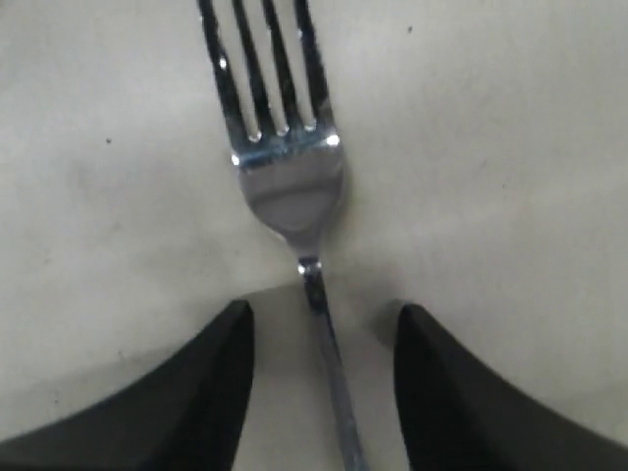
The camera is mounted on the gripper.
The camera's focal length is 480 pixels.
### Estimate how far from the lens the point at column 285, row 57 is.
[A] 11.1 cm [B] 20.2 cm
A

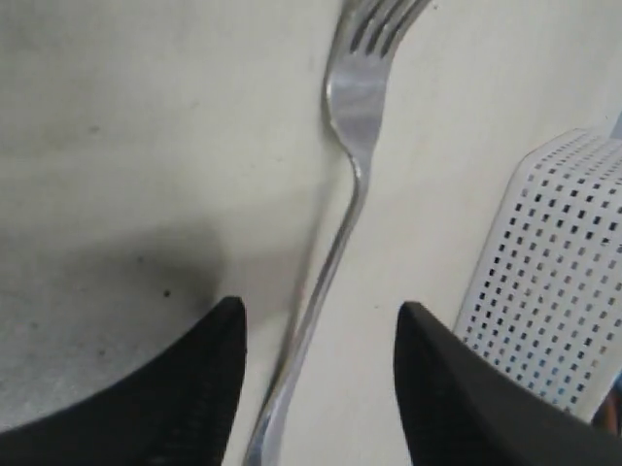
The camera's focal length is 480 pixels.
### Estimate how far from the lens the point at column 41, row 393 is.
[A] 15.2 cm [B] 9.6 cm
B

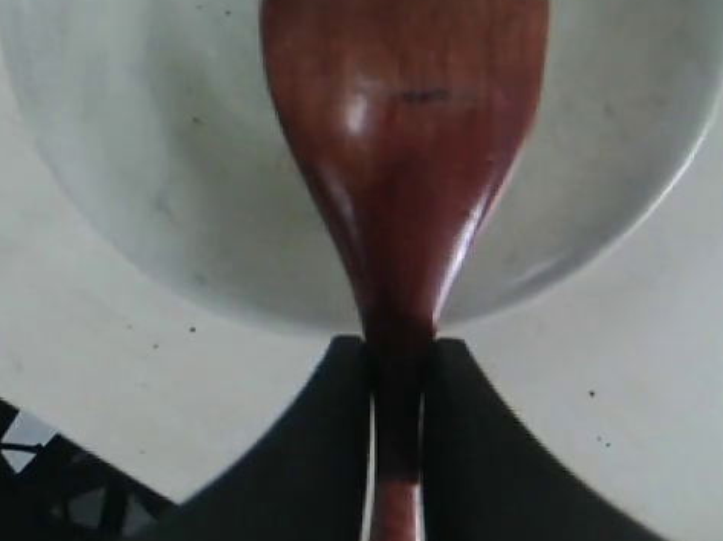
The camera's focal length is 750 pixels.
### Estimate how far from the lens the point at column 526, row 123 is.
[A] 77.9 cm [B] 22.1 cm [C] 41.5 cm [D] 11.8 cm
D

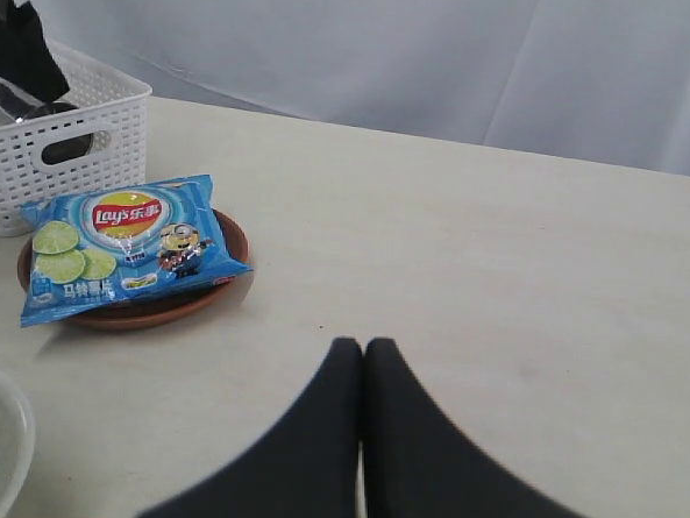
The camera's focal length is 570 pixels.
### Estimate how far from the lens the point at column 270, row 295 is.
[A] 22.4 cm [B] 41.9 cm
B

